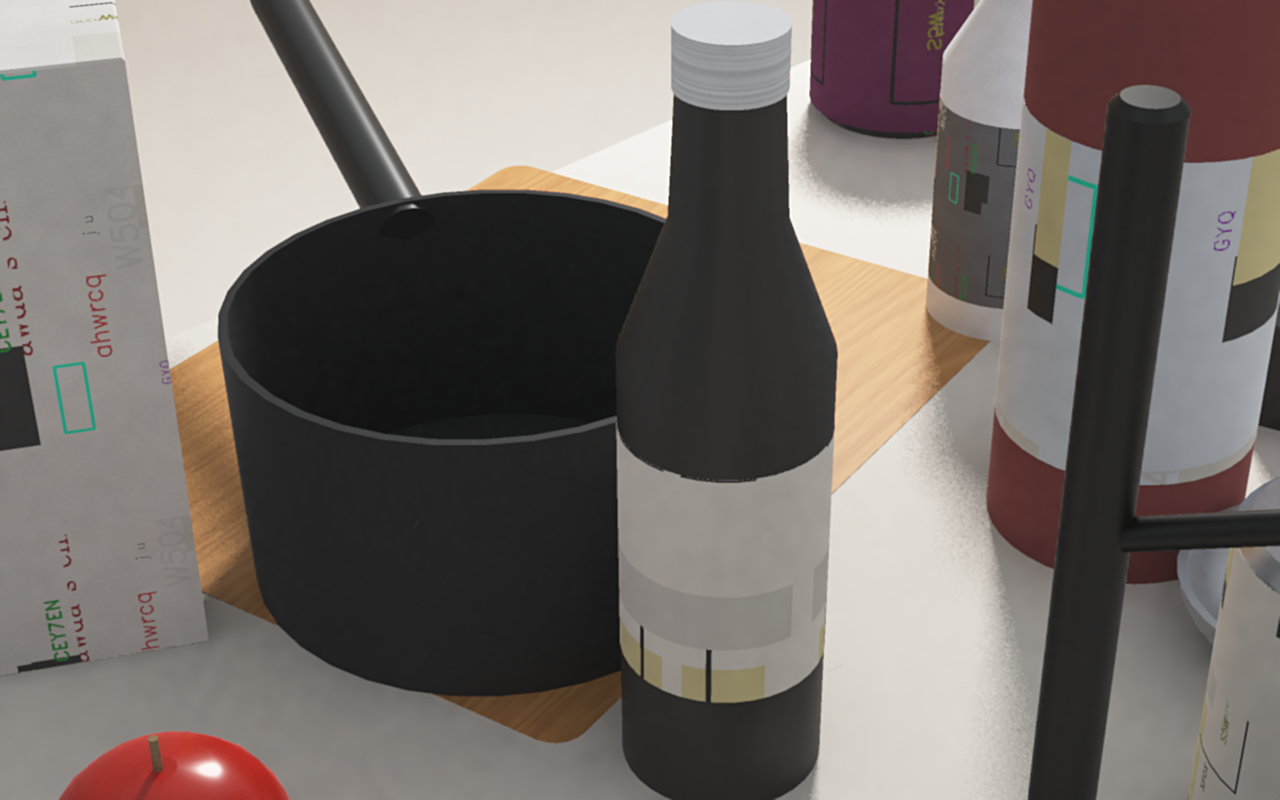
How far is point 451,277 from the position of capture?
766mm

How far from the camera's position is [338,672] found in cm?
67.2

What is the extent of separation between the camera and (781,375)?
546 mm

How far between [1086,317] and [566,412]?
1.348 feet

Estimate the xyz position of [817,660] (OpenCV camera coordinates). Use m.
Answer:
(0.051, 0.075, 0.609)

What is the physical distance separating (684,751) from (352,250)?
23.4 centimetres

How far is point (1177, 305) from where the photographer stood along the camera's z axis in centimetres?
65.3

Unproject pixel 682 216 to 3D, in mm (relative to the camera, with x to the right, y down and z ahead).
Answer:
(11, -47, 538)

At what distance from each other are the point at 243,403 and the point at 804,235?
0.351 m

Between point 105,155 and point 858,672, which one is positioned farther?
point 858,672

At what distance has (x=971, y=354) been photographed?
0.839 meters

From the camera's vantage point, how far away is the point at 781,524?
0.568 meters

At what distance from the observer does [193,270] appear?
7.313ft

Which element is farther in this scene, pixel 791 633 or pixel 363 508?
pixel 363 508

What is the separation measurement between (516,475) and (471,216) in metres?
0.166

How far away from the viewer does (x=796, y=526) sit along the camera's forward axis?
0.572m

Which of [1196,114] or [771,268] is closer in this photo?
[771,268]

